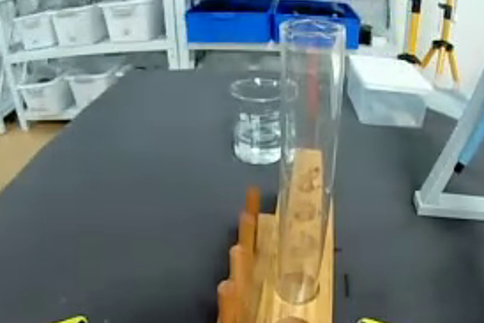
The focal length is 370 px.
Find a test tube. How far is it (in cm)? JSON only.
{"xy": [313, 45], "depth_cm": 10.2}
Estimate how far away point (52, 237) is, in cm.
33.8
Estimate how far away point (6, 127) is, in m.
2.384
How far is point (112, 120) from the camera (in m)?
0.543
